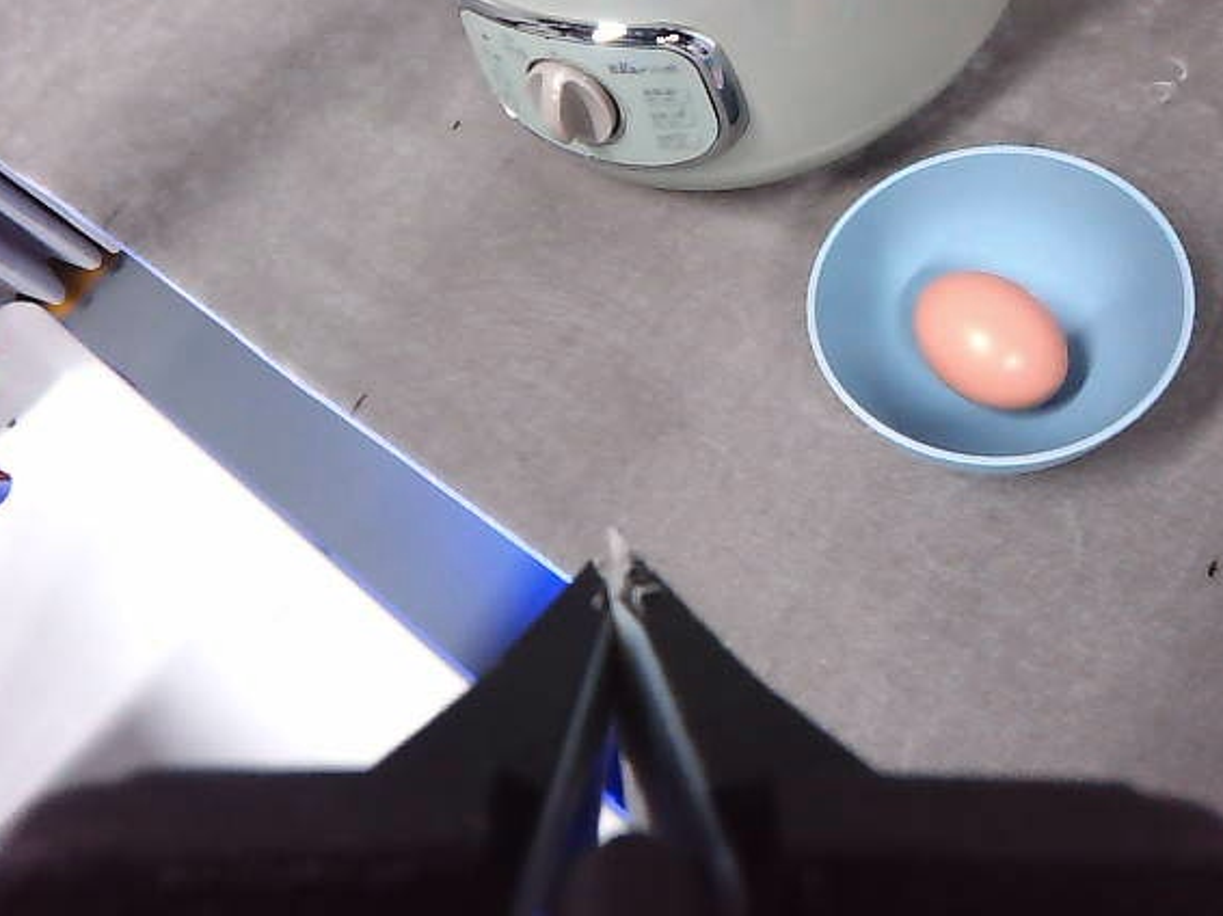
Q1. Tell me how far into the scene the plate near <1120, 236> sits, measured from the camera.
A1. Approx. 0.336 metres

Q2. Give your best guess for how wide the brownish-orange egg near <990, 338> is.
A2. Approx. 0.041 metres

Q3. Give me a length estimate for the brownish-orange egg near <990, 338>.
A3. Approx. 0.058 metres

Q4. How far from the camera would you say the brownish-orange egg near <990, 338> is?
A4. Approx. 0.340 metres

